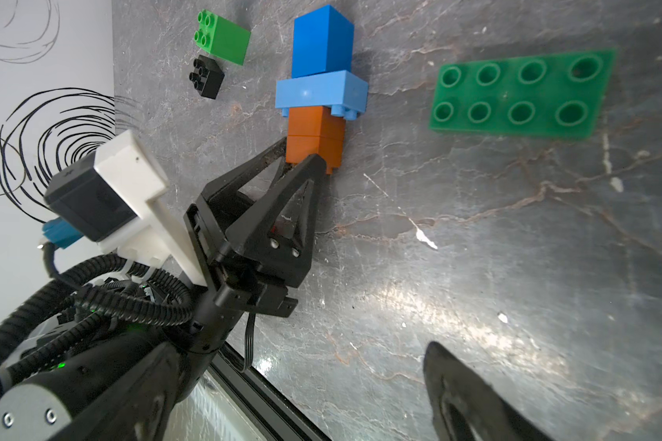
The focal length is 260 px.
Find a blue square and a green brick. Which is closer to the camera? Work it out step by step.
Blue square: at (324, 31), depth ≈ 17.5 cm
Green brick: at (494, 97), depth ≈ 12.7 cm
Depths: 12.7 < 17.5
Closer: green brick
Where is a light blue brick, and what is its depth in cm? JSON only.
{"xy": [337, 89], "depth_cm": 17.1}
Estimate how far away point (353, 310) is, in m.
0.21
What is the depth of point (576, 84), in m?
0.11
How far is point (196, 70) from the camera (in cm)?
31.1
